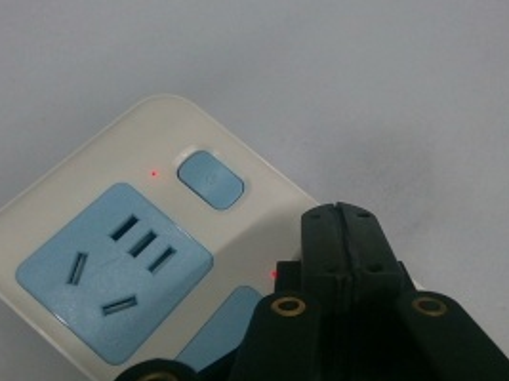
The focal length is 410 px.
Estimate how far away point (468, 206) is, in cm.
16.4
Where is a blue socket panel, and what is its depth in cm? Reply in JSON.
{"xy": [115, 271], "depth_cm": 10.1}
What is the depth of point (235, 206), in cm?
11.5
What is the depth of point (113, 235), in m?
0.104
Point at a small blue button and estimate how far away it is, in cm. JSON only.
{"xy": [210, 178], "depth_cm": 11.6}
